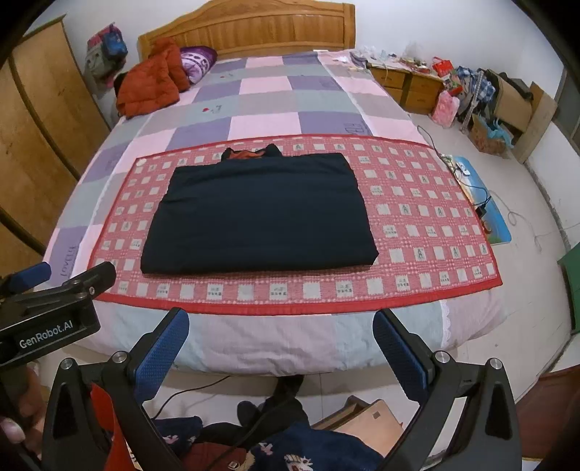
What depth would a depth sensor at the camera report for the bed @ (x=253, y=347)? Report lengths in cm. Answer in a sentence. -> The bed @ (x=253, y=347) sits about 48.5 centimetres away.
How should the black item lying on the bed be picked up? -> Pinch the fabric firmly at an edge and lift it slowly so that it doesn't drag the mat underneath.
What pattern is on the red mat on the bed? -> It has rows of small pale squares on a red background.
How far does the camera sit from the spot at (x=473, y=227)? Report lengths in cm. Tell me briefly. -> Estimated at 62.1 centimetres.
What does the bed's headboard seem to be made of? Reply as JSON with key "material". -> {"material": "wood"}
